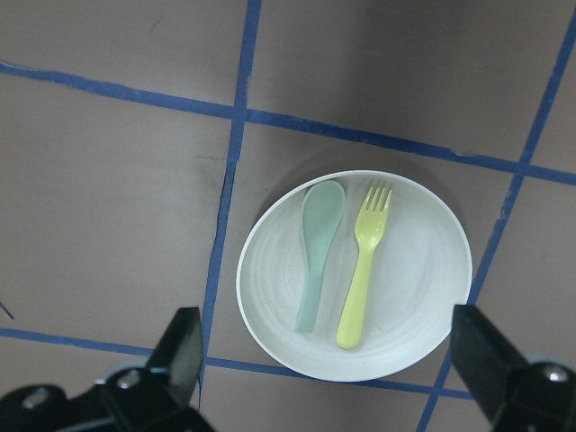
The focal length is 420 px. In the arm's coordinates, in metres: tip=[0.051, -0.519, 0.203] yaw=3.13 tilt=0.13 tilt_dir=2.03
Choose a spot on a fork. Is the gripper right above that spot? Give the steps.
Fork: pixel (373, 215)
Where the gripper would land: (300, 188)
Gap right in the image ≈ 0.060 m
Gap up in the image ≈ -0.025 m
Image right, in the arm's axes = (cos(yaw), sin(yaw)) = (cos(3.13), sin(3.13)) = (-1.000, 0.012)
Image up, in the arm's axes = (-sin(yaw), cos(yaw)) = (-0.012, -1.000)
Move = gap right × image right + gap up × image up = 0.060 × (-1.000, 0.012) + (-0.025) × (-0.012, -1.000) = (-0.060, 0.026) m
Target = tip + move = (0.051, -0.519) + (-0.060, 0.026) = (-0.009, -0.493) m
Distance to move = √((-0.060)² + 0.026²) = 0.065 m
Lined up (within 0.02 m)? 0.065 ≥ 0.02, so no
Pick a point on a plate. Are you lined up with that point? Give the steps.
Plate: pixel (420, 278)
Where the gripper would land: (300, 188)
Gap right in the image ≈ 0.109 m
Gap up in the image ≈ -0.092 m
Image right, in the arm's axes = (cos(yaw), sin(yaw)) = (cos(3.13), sin(3.13)) = (-1.000, 0.012)
Image up, in the arm's axes = (-sin(yaw), cos(yaw)) = (-0.012, -1.000)
Move = gap right × image right + gap up × image up = 0.109 × (-1.000, 0.012) + (-0.092) × (-0.012, -1.000) = (-0.108, 0.093) m
Target = tip + move = (0.051, -0.519) + (-0.108, 0.093) = (-0.057, -0.426) m
Distance to move = √((-0.108)² + 0.093²) = 0.143 m
Lined up (within 0.02 m)? 0.143 ≥ 0.02, so no
